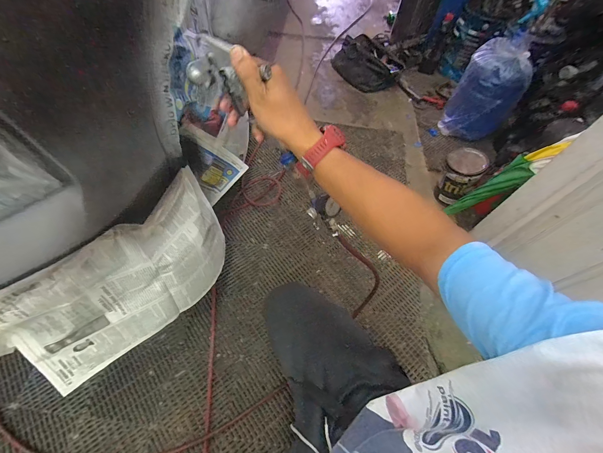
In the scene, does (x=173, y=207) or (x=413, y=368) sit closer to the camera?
(x=173, y=207)

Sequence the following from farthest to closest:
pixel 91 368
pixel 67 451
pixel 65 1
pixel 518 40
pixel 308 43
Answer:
pixel 308 43
pixel 518 40
pixel 67 451
pixel 91 368
pixel 65 1

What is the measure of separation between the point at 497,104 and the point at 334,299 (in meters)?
1.21

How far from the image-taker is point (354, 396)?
498mm

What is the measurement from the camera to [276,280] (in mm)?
1006

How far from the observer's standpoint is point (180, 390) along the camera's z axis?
804mm

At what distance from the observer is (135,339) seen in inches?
26.06

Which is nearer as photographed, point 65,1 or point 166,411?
point 65,1

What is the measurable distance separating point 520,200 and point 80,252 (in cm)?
109.7

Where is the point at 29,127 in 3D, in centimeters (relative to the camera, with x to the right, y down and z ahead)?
(-35.4, -12.9, 35.1)

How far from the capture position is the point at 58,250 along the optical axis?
0.46 metres

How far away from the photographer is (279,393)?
81.6 centimetres

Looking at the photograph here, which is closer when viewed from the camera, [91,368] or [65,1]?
[65,1]

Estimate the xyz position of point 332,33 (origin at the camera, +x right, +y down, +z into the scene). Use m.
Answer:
(0.251, -1.568, 2.191)

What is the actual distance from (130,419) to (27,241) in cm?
63.4

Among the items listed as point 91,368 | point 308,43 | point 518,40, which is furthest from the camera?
point 308,43

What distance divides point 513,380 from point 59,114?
0.62m

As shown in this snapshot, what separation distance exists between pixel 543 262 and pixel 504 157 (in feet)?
2.50

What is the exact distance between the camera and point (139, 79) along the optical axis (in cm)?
46.7

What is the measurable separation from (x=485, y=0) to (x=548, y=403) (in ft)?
7.74

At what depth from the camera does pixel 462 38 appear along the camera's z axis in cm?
157.3

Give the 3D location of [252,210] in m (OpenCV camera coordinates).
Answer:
(-0.205, -0.066, 1.134)

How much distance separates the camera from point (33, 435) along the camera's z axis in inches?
28.87
